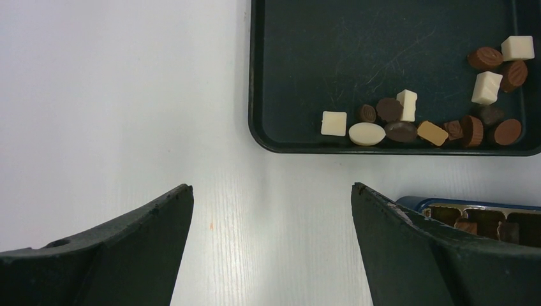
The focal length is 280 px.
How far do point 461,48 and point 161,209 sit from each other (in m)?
0.391

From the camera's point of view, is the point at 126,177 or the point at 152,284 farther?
the point at 126,177

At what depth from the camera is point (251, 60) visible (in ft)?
1.041

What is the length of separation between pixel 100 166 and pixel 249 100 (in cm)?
19.8

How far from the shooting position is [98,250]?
68mm

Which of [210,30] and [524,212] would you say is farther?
[210,30]

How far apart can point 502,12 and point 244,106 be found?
0.343 m

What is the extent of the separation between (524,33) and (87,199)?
562 millimetres

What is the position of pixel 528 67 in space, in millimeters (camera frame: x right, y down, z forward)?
(302, -103, 325)

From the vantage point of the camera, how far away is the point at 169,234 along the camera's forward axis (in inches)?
4.46

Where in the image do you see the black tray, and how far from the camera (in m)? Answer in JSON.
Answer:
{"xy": [306, 51], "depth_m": 0.341}

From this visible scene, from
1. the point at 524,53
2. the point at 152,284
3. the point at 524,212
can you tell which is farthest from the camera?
the point at 524,53

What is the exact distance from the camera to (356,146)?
12.59 inches

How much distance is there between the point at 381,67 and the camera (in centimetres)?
33.7

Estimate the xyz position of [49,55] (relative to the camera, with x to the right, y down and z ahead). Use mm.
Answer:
(-288, -125, 348)

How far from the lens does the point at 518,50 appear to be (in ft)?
1.046

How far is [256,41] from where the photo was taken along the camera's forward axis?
0.333m

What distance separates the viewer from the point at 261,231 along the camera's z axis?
31.8cm
